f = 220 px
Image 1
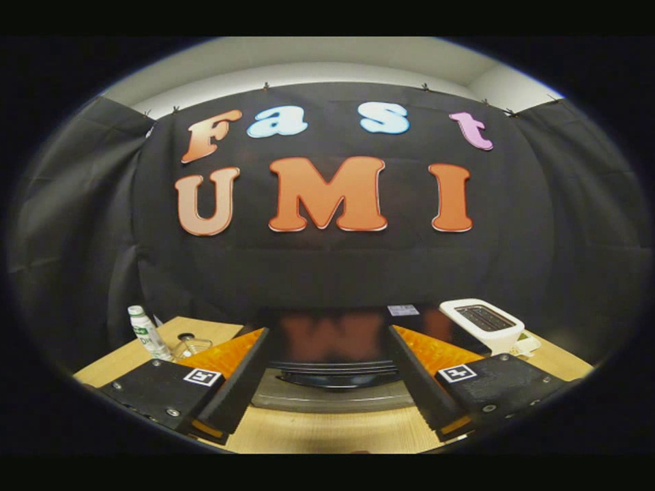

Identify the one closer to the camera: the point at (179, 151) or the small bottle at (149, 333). The small bottle at (149, 333).
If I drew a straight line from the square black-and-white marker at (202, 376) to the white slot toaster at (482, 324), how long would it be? Approximately 0.495 meters.
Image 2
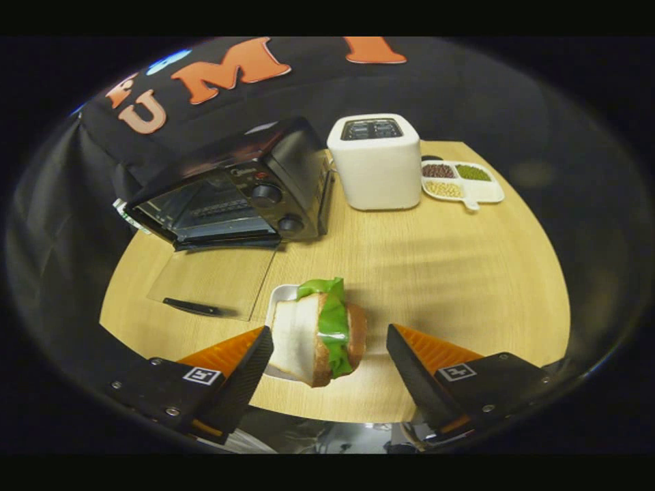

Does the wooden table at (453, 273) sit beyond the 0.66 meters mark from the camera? No.
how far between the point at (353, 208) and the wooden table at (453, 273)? Approximately 0.213 meters.
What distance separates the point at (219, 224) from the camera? Approximately 0.416 meters.
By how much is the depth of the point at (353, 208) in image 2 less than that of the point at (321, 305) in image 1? 0.327 meters.
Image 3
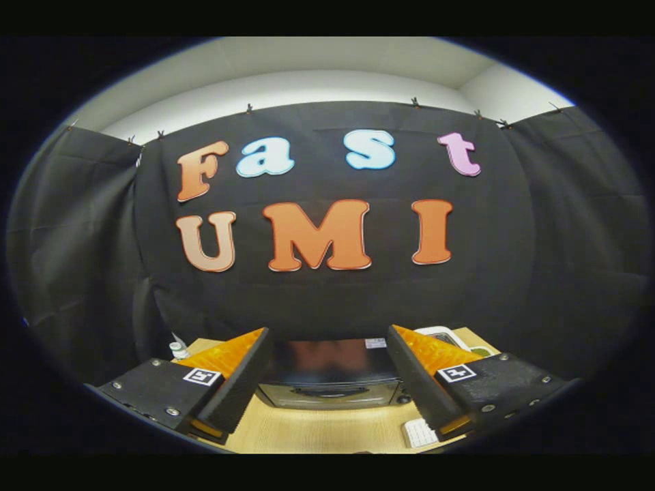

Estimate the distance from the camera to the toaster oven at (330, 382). Approximately 0.381 meters.
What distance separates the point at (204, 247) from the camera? Approximately 0.855 meters.
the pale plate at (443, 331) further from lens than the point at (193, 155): No.
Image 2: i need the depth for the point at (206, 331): Approximately 0.318 meters.
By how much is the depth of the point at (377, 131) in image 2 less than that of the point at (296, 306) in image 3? 0.542 meters.
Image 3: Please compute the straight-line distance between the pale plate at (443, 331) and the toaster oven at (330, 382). Approximately 0.405 meters.
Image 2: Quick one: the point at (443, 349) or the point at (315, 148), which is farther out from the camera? The point at (315, 148).
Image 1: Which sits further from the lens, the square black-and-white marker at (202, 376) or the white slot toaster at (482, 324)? The white slot toaster.
